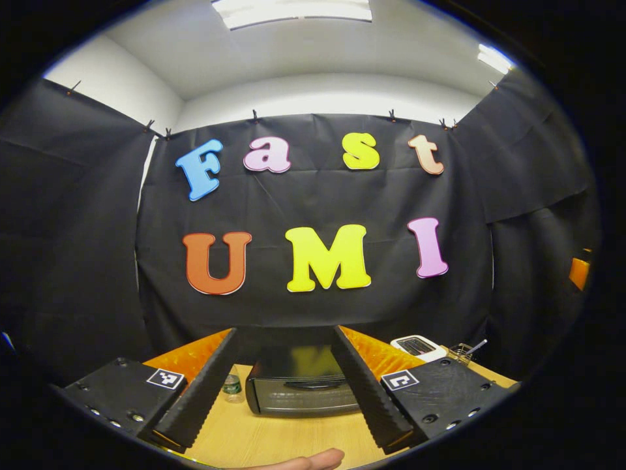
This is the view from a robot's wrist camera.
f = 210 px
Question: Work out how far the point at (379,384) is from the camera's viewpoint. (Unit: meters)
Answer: 0.066 meters or so.

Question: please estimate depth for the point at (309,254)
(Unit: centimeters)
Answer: The point at (309,254) sits about 83.2 centimeters away.

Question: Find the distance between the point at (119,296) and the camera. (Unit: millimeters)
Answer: Approximately 556 millimeters.

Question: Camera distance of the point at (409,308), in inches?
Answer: Approximately 30.6 inches.

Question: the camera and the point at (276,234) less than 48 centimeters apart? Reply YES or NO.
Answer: NO

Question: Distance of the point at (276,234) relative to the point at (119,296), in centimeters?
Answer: About 77.9 centimeters, straight-line.

